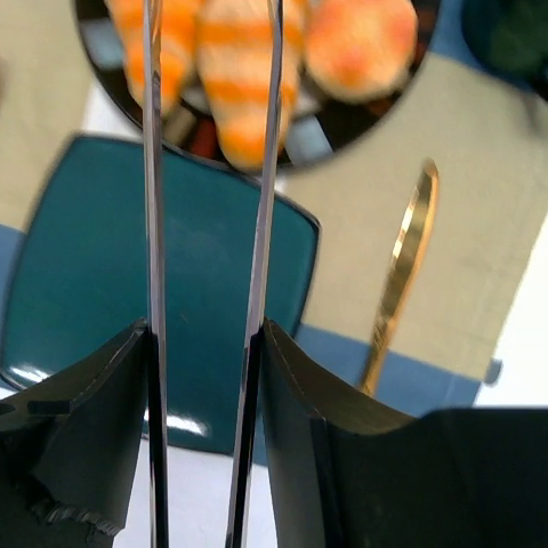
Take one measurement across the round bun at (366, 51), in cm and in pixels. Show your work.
Physical size ≈ 6.4 cm
Edges: (304, 51), (416, 51)
Size in pixels = 416 − 304 = 112 px
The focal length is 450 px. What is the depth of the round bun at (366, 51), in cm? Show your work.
Depth = focal length × physical size ÷ size in pixels = 450 × 6.4 ÷ 112 = 25.7 cm
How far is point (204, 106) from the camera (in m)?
0.285
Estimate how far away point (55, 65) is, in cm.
28.9
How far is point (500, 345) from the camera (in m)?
0.316
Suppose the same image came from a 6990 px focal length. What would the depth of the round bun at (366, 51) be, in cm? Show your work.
Depth = focal length × physical size ÷ size in pixels = 6990 × 6.4 ÷ 112 = 399.4 cm
